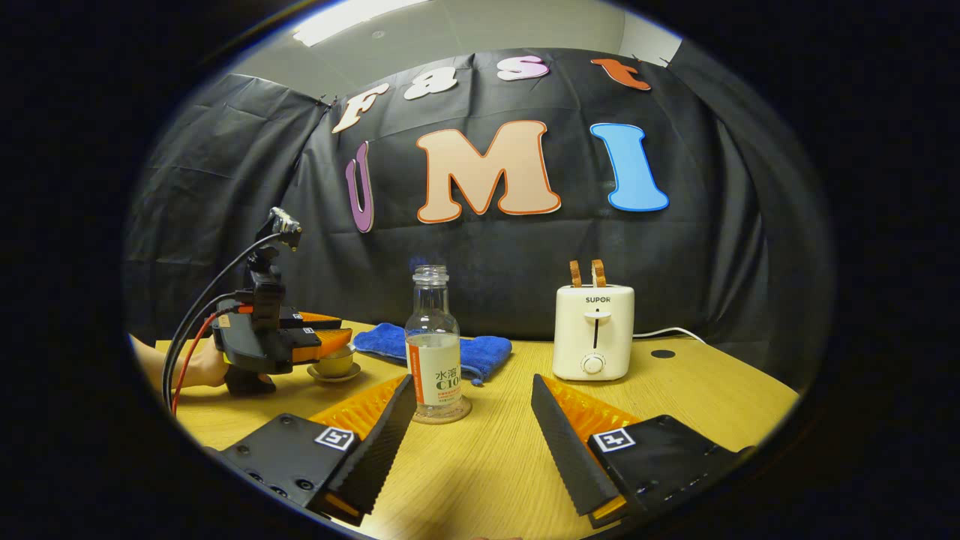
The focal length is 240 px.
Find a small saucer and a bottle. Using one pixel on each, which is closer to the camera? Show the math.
Small saucer: at (335, 374), depth: about 31.4 cm
Bottle: at (433, 345), depth: about 25.1 cm
Compare the depths: 25.1 < 31.4
Closer: bottle
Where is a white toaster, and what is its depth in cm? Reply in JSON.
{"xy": [593, 331], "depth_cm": 32.1}
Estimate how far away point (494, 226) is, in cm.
59.7
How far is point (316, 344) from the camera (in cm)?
25.3
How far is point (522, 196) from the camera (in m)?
0.562
